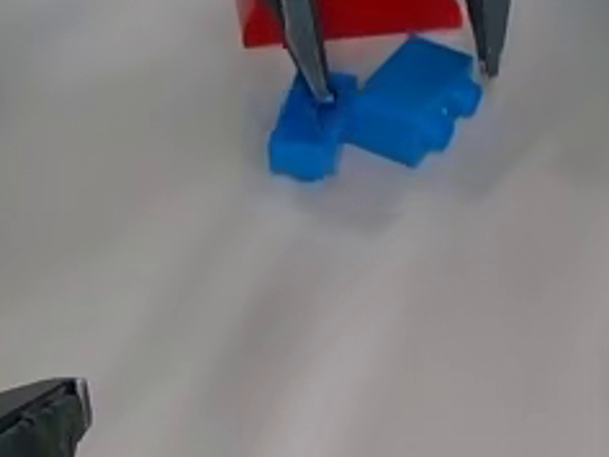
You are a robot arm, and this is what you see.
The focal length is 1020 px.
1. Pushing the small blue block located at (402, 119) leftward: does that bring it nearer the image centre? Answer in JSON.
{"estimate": "yes"}
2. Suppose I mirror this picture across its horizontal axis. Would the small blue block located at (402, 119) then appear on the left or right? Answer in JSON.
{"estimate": "right"}
